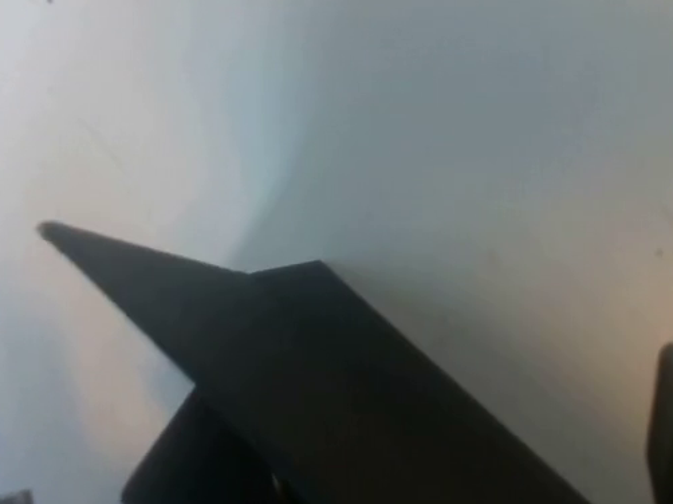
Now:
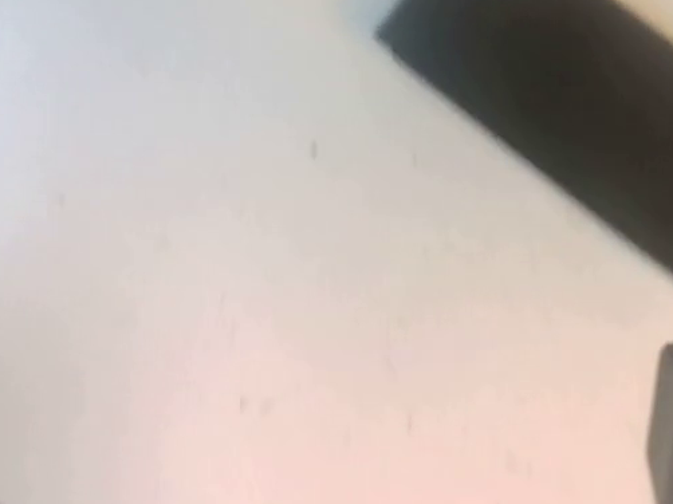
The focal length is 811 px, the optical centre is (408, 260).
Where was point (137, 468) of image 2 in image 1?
out of view
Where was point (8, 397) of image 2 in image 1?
out of view
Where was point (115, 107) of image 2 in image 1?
out of view
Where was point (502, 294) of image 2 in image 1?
out of view
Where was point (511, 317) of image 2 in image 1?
out of view
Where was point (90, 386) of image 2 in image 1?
out of view
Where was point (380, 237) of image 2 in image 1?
out of view
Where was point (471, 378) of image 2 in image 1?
out of view
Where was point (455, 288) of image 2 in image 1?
out of view
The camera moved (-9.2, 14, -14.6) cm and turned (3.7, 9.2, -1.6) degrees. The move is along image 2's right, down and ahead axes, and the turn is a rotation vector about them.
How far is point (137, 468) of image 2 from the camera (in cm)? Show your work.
Match in image 1: out of view, so can't triangulate
Depth by eye ≈ 39.6 cm
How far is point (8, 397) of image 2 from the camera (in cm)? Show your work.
Match in image 1: out of view, so can't triangulate
Depth by eye ≈ 41.9 cm
